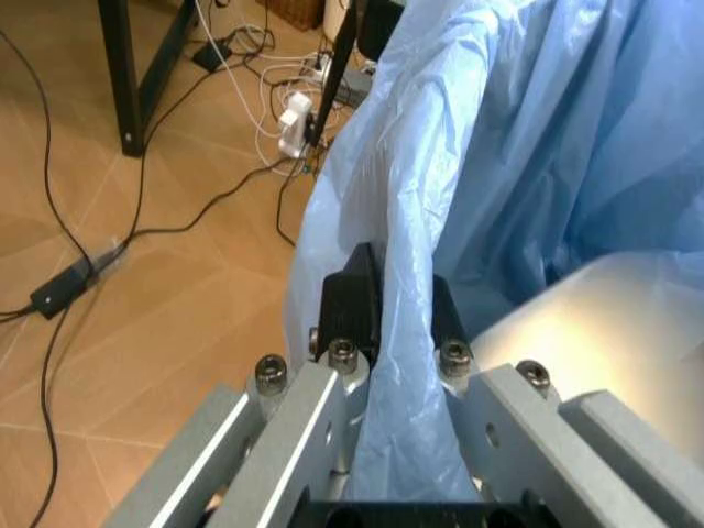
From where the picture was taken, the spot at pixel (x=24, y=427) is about 0.690 metres away.
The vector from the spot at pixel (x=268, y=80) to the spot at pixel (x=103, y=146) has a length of 0.674 metres.
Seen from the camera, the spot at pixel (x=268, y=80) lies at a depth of 1.509 metres.
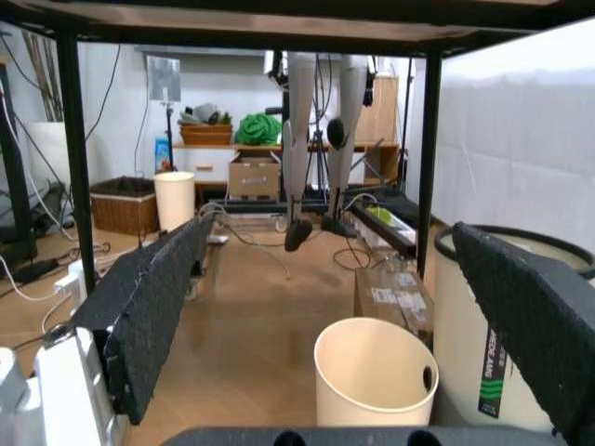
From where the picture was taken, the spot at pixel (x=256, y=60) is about 2.441 metres away.
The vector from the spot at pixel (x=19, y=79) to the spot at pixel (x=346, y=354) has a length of 2.896 metres.
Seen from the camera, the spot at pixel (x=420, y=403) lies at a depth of 0.447 metres.
